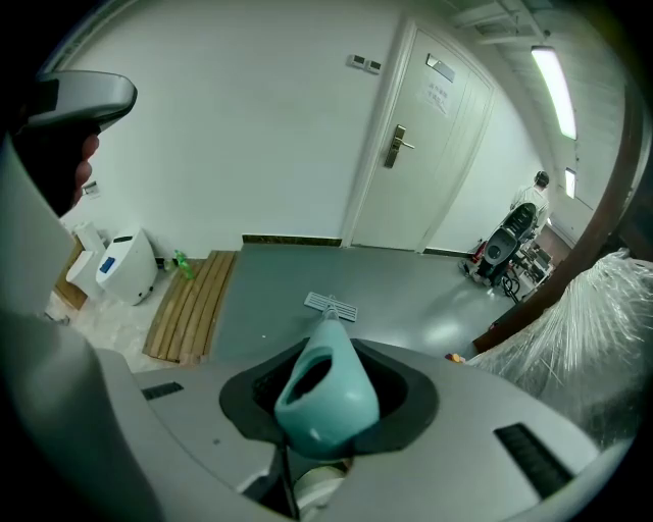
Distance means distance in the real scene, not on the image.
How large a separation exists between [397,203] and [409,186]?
0.698ft

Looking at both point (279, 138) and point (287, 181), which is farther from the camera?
point (287, 181)

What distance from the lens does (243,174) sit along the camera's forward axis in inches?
40.51

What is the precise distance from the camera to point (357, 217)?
4.881ft

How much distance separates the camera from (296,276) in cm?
127.4

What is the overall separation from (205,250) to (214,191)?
702 mm

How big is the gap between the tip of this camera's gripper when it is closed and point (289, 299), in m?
1.06

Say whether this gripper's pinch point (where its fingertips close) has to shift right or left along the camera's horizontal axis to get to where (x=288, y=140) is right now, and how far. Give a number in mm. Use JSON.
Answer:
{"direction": "left", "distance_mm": 296}

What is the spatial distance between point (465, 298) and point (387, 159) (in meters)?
1.84

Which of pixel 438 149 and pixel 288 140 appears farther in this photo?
pixel 438 149

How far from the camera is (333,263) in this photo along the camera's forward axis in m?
1.48

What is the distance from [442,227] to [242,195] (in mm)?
2309

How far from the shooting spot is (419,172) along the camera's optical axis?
1.24m

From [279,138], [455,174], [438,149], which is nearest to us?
[279,138]

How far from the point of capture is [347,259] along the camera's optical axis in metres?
1.57

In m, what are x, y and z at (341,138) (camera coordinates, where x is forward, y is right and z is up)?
(0.979, 0.087, 0.946)

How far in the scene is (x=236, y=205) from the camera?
118.2cm

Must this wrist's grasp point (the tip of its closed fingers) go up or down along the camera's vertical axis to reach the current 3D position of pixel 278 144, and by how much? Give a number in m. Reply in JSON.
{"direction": "up", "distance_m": 0.925}

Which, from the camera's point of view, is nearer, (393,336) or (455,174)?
(393,336)

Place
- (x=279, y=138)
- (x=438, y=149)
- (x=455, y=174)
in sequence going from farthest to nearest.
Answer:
1. (x=455, y=174)
2. (x=438, y=149)
3. (x=279, y=138)

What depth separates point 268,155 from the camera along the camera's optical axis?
3.205 ft

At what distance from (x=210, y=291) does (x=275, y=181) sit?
1068mm

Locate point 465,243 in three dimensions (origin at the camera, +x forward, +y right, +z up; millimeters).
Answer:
(2067, 2262, 329)

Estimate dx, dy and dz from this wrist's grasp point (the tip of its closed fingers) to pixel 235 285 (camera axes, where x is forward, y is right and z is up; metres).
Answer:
(0.969, -0.723, -0.126)

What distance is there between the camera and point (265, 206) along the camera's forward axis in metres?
1.25

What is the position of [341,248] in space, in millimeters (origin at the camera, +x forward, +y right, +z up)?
(1685, 127, 161)

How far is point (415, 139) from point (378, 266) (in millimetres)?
1277
